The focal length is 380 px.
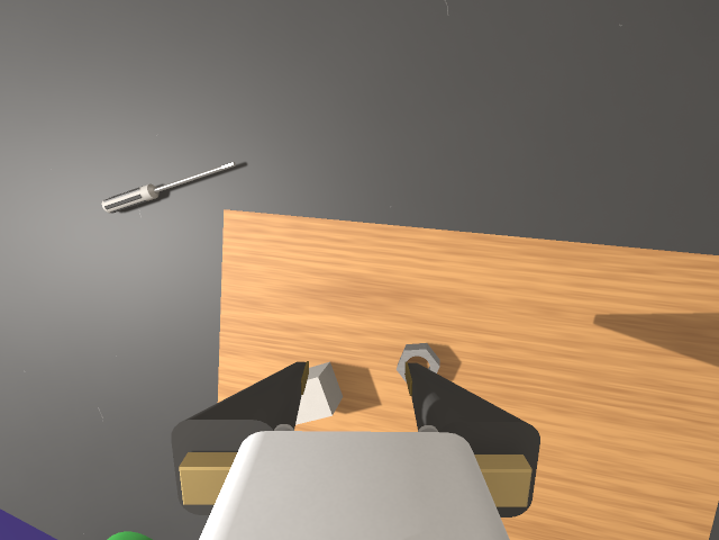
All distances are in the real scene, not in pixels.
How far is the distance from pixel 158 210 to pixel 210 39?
0.434ft

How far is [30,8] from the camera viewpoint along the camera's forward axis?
300 millimetres

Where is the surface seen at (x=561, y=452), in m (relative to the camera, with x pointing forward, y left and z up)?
(0.257, -0.137, -0.124)

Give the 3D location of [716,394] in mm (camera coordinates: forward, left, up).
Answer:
(233, -220, -76)

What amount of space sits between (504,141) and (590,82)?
0.185ft

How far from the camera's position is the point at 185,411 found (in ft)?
1.046

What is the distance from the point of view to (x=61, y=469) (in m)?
0.358

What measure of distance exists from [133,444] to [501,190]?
0.369 metres

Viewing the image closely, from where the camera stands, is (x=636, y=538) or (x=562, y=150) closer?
(x=562, y=150)

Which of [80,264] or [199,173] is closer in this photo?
[199,173]

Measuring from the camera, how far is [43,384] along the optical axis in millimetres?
349

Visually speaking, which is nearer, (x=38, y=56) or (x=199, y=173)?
(x=199, y=173)

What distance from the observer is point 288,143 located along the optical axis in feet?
0.886

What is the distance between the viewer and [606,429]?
0.817 feet

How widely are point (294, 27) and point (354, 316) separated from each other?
8.04 inches

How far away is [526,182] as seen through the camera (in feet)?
0.789

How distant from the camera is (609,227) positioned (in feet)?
0.767
